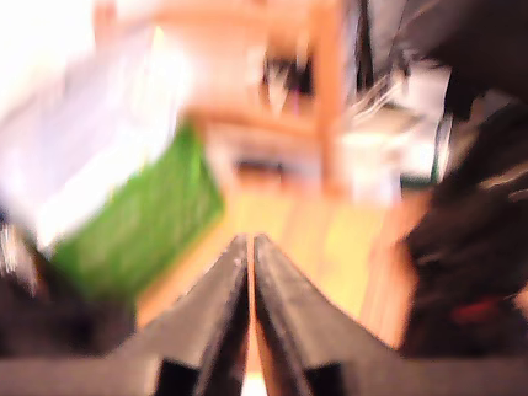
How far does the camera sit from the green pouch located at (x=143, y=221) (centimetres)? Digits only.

49.5

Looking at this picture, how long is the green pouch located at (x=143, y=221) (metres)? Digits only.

0.169

